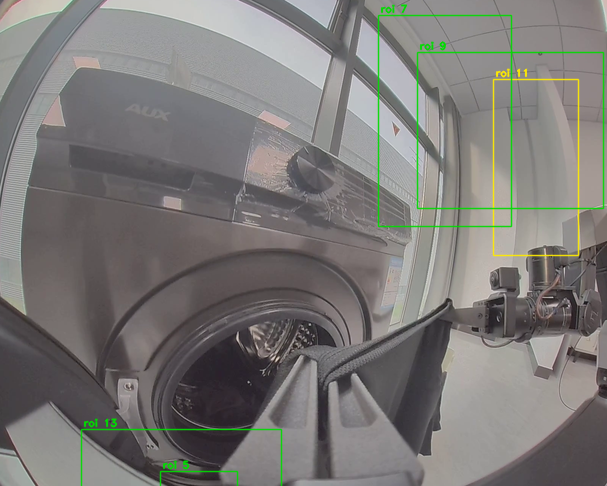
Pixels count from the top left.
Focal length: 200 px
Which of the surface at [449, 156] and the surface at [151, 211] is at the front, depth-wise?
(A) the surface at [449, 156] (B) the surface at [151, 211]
(B)
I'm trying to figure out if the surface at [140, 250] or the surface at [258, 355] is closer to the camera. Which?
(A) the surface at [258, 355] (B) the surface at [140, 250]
(B)
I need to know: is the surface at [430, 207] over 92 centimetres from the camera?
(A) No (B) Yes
(B)
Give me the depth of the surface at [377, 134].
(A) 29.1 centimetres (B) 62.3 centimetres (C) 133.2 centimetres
(C)
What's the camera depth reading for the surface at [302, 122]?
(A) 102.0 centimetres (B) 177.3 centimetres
(A)
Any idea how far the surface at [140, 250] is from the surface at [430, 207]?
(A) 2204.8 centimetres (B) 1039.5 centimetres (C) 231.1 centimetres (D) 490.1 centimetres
(C)
